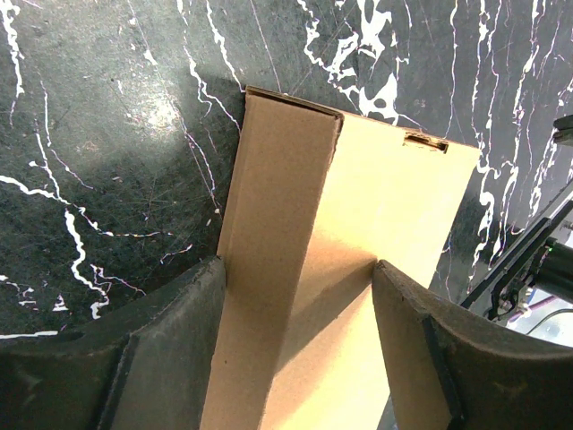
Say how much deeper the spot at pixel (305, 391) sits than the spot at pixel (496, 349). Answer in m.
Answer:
0.084 metres.
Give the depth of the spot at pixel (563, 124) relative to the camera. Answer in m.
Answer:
0.178 metres.
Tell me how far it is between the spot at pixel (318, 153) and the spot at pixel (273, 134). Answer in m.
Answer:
0.021 metres.
